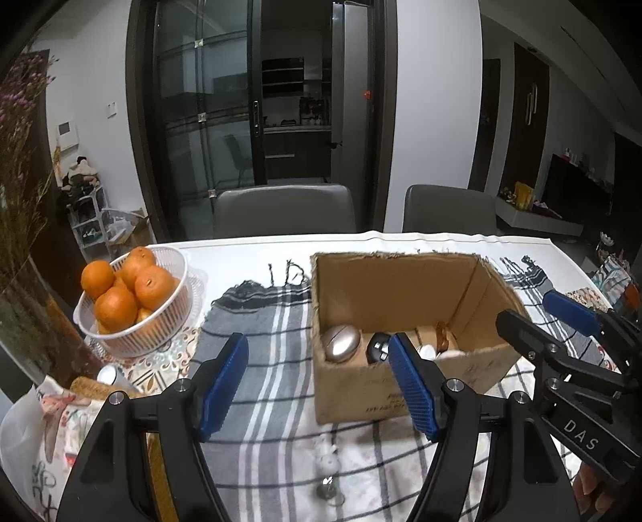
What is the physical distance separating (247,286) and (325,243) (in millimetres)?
221

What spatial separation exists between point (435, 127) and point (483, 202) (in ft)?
2.58

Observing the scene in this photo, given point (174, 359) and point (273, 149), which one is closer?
point (174, 359)

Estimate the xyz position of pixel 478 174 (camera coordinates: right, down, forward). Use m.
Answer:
(1.988, -1.220, 2.419)

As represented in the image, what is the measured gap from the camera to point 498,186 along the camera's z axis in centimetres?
212.2

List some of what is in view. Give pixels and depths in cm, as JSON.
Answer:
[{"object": "checked cloth", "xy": [277, 361], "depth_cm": 33.0}, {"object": "small metal trinket", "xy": [330, 482], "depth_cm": 19.8}]

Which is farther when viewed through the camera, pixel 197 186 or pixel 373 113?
pixel 197 186

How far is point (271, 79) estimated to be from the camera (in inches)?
95.88

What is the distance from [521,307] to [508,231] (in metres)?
2.66

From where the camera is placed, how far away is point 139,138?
1.01 metres

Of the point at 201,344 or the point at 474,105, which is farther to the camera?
the point at 474,105

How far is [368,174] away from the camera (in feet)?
4.92

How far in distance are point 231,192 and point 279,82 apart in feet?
9.76

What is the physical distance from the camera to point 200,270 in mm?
501

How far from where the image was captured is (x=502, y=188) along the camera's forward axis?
2.10 m

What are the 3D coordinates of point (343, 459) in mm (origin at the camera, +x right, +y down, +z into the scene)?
(29, 212, 221)

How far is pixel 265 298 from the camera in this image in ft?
1.40

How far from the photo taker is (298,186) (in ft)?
1.98
